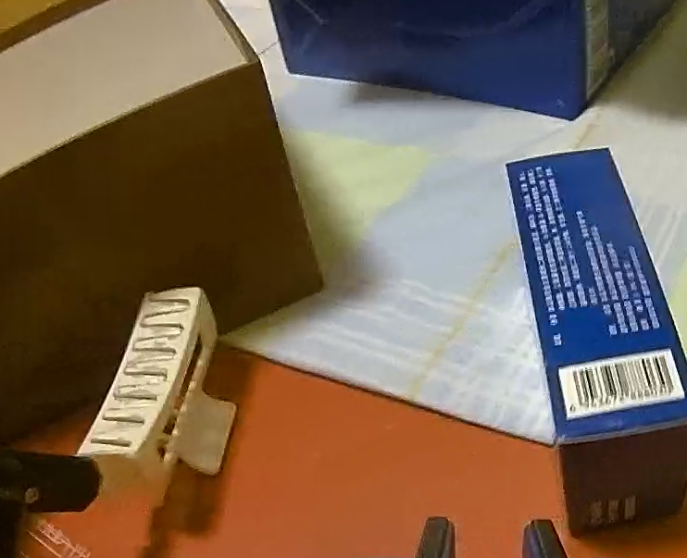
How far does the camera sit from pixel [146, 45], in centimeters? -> 44.8 cm
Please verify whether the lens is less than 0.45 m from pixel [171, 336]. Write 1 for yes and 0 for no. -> 1
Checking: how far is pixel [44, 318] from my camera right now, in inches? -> 10.6 in
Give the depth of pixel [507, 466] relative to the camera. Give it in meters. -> 0.231 m
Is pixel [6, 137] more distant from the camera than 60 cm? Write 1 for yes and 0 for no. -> 0
